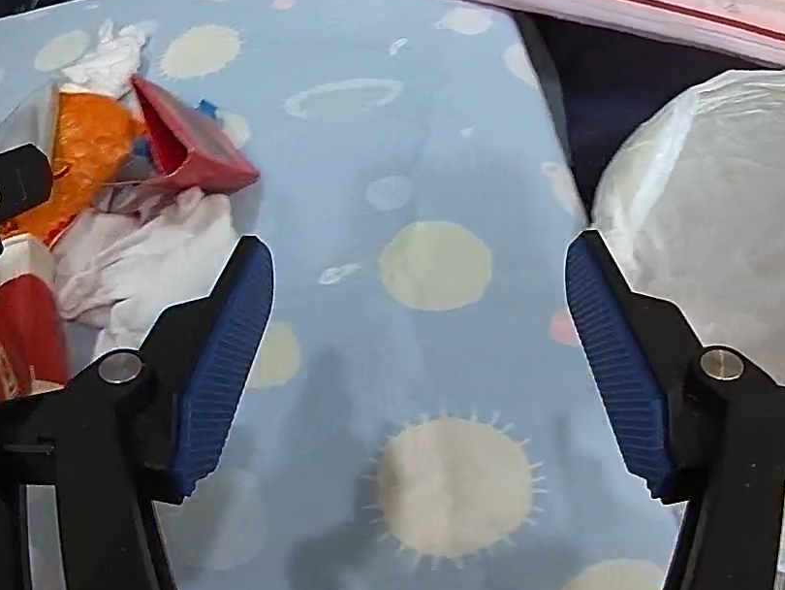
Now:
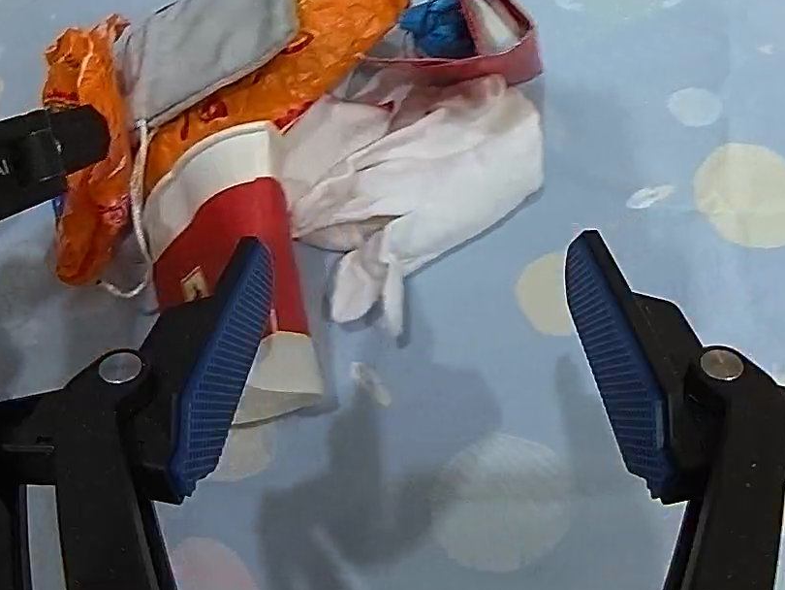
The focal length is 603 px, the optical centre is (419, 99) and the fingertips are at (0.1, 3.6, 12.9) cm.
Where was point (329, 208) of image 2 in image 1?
[84, 295]
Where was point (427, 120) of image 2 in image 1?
[151, 225]
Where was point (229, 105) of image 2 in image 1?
[19, 221]
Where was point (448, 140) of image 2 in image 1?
[165, 239]
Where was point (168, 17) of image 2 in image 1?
out of view
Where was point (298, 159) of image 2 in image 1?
[73, 259]
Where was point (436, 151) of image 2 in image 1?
[156, 249]
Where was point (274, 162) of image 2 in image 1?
[37, 264]
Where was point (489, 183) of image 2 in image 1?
[192, 272]
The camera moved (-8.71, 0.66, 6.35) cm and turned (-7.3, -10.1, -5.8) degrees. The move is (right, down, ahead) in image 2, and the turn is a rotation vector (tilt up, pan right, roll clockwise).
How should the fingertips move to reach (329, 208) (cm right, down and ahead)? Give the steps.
In image 1: (84, 295)
Lens distortion: too large to triangulate
Estimated depth ~ 21.0 cm
Right of the camera = (x - centre x) * depth / focal length = (329 - 419) * 21.0 / 603 = -3.1 cm
Down from the camera = (y - centre y) * depth / focal length = (208 - 99) * 21.0 / 603 = 3.8 cm
Offset = (right, down, depth) - fingertips = (-3.1, 3.8, 21.0) - (0.1, 3.6, 12.9) = (-3.2, 0.2, 8.1) cm
Between the fingers? no
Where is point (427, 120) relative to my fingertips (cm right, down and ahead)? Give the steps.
In image 1: (151, 225)
Lens distortion: too large to triangulate
Estimated depth ~ 22.4 cm
Right of the camera = (x - centre x) * depth / focal length = (427 - 419) * 22.4 / 603 = 0.3 cm
Down from the camera = (y - centre y) * depth / focal length = (120 - 99) * 22.4 / 603 = 0.8 cm
Offset = (right, down, depth) - fingertips = (0.3, 0.8, 22.4) - (0.1, 3.6, 12.9) = (0.2, -2.8, 9.5) cm
Between the fingers? no
